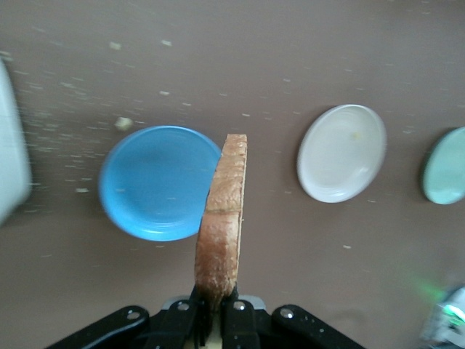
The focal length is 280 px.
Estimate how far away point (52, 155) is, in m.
0.40
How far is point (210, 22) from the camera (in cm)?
40.9
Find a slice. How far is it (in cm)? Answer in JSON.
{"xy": [219, 239], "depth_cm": 11.0}
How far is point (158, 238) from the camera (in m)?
0.48
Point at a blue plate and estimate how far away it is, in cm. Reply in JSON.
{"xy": [157, 174], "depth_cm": 45.8}
